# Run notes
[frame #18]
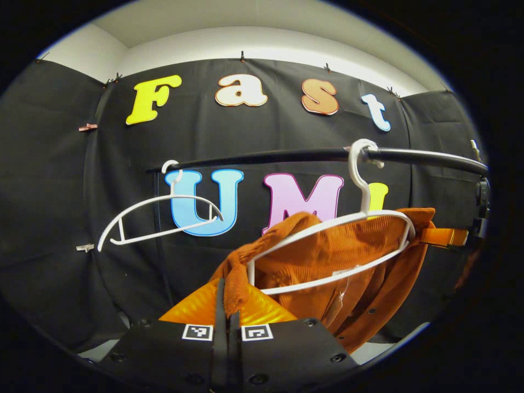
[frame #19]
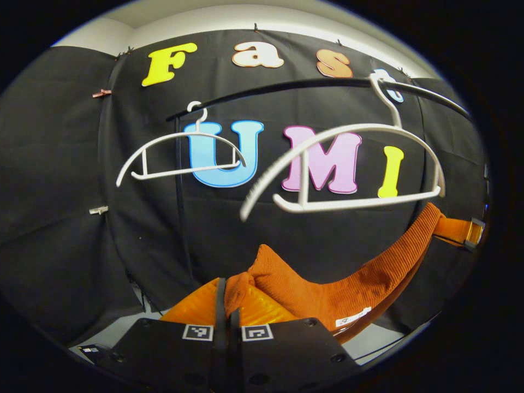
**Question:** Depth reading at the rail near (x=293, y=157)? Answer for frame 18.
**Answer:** 22.4 cm

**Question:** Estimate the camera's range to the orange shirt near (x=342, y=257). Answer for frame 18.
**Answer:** 20.4 cm

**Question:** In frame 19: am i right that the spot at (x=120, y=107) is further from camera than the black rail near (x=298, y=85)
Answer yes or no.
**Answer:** yes

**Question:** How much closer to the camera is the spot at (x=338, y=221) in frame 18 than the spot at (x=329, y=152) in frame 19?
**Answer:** 50.9 cm

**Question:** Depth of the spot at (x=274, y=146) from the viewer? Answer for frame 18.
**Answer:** 73.7 cm

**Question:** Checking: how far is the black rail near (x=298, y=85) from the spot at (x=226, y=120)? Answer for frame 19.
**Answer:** 51.6 cm

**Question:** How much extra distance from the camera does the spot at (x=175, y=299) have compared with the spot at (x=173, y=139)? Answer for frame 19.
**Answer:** 25.3 cm

